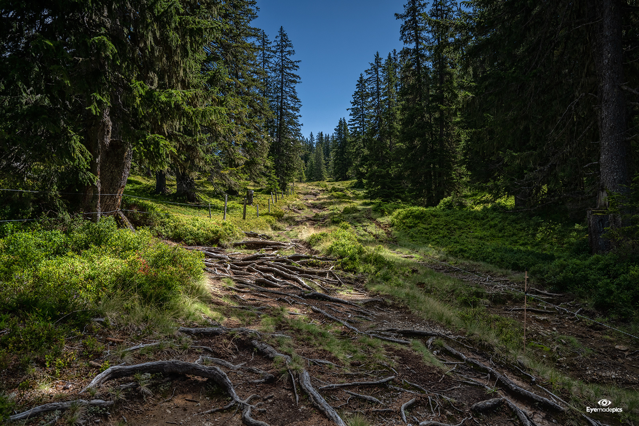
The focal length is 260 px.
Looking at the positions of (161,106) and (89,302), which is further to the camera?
(161,106)

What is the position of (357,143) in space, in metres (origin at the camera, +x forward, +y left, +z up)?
(45.84, -6.72, 12.10)

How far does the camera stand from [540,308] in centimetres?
713

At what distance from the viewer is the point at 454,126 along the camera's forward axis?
23094 mm

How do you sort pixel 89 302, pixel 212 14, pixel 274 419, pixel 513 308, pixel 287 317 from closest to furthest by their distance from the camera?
pixel 274 419
pixel 89 302
pixel 287 317
pixel 513 308
pixel 212 14

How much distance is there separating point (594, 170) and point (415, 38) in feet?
60.4

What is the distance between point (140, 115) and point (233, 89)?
1489 cm

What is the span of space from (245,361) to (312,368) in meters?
1.02

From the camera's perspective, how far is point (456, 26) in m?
12.6

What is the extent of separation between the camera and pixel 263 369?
3.76 metres

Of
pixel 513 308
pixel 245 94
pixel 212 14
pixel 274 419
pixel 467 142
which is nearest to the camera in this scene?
pixel 274 419

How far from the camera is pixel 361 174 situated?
45.7 meters

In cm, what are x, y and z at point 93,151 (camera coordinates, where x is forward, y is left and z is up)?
(811, 698, 190)

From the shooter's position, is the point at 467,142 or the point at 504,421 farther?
the point at 467,142

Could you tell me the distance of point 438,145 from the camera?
894 inches

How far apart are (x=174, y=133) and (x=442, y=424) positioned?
446 inches

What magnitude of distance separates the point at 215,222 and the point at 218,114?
5.49 m

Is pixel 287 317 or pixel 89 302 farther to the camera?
pixel 287 317

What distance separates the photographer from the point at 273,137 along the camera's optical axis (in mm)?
32562

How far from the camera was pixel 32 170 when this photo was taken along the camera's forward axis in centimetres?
686

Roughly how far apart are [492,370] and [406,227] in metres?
15.0

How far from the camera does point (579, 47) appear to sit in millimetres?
9133

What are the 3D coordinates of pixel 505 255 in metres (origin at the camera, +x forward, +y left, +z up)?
(10.98, -7.77, -1.76)
